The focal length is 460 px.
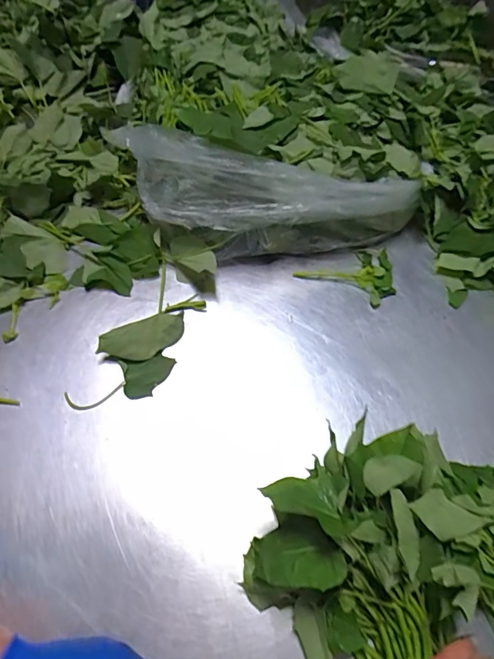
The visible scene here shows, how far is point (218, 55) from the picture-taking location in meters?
0.72

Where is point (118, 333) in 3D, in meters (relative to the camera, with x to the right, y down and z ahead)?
(-0.159, 0.005, 0.568)

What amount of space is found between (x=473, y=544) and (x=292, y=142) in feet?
1.69

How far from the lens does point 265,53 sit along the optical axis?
0.77 metres

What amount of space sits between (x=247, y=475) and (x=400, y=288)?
1.086 ft

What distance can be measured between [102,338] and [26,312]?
12.9 centimetres

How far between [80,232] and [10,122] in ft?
0.83

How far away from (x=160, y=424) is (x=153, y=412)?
0.02 meters

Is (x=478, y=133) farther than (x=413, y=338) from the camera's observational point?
Yes

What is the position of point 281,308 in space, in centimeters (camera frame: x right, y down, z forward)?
(4.7, -2.9, 62.5)

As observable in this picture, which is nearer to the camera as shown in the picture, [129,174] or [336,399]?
[336,399]

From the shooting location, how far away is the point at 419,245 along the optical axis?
66.8cm

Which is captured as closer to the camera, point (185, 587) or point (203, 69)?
point (185, 587)

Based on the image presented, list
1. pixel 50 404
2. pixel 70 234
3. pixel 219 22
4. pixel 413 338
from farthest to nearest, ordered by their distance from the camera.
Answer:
pixel 219 22
pixel 70 234
pixel 413 338
pixel 50 404

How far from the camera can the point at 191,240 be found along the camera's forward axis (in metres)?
0.63

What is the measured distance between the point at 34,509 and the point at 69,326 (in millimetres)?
228

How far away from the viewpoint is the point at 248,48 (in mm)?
757

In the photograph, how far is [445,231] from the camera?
0.67 metres

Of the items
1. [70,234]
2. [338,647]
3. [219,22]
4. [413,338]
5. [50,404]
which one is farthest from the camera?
[219,22]

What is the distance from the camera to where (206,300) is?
2.078ft

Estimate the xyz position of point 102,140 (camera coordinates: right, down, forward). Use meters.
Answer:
(-0.243, -0.317, 0.767)

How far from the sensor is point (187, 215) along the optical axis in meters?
0.61

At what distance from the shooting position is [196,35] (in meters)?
0.77
